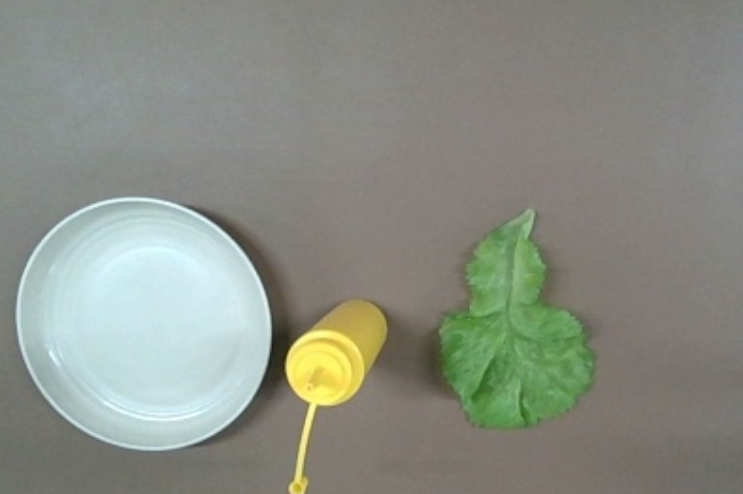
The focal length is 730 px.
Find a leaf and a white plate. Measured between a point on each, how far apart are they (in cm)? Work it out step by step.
Leaf: at (515, 353), depth ~ 56.5 cm
White plate: at (144, 315), depth ~ 57.9 cm
Offset in the image plane ~ 29.6 cm
Depth offset = 57.9 - 56.5 = 1.4 cm
Distance = sqrt(offset in the image plane**2 + depth offset**2) = sqrt(29.6**2 + 1.4**2) = 29.6 cm
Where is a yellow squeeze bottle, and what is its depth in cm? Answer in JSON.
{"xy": [327, 366], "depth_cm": 42.8}
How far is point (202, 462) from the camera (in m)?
0.600
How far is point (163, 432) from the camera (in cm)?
58.1
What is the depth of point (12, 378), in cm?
59.3
